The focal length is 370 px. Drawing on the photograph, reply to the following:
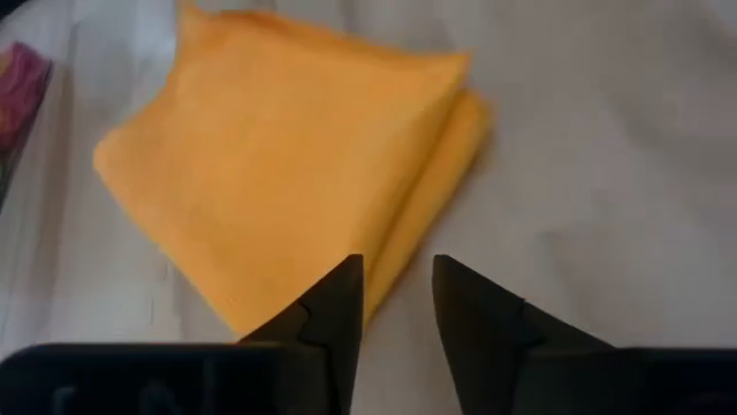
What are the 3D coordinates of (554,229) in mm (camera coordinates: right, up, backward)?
(75, -8, -152)

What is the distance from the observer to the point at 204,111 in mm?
214

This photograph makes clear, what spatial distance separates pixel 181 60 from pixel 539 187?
0.722ft

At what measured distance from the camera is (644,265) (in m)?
0.137

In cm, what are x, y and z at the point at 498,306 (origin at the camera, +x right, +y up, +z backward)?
(2.5, -1.9, -7.3)

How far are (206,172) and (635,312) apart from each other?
204mm

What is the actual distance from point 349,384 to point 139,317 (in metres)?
0.191

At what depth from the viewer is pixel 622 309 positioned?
0.135 m

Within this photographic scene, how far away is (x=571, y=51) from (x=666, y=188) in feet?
0.252

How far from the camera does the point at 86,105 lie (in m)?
0.322

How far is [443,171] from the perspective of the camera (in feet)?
0.531

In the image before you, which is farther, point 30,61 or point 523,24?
point 30,61

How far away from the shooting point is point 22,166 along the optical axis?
32.7 centimetres

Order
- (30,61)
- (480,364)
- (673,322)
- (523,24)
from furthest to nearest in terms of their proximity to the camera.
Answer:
(30,61) > (523,24) > (673,322) > (480,364)

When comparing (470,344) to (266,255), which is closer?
(470,344)

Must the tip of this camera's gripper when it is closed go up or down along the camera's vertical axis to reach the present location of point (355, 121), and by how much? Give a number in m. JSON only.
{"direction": "up", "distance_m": 0.061}

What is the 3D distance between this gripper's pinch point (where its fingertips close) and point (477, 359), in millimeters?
38

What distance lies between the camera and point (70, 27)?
0.390 meters

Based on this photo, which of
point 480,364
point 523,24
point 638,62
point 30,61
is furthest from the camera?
point 30,61

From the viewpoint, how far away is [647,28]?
0.165 metres

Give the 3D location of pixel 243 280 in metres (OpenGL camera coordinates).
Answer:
(-0.059, -0.032, -0.172)

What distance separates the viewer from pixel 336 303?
74 millimetres

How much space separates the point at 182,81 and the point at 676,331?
0.888ft

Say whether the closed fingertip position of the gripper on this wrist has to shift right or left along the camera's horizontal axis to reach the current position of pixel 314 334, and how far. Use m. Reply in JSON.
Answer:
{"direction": "left", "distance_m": 0.019}

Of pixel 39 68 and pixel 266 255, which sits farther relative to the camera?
pixel 39 68

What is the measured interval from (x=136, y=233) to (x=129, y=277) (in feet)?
0.096

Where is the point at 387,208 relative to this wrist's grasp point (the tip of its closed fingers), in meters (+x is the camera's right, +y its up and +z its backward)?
(-0.003, 0.020, -0.047)
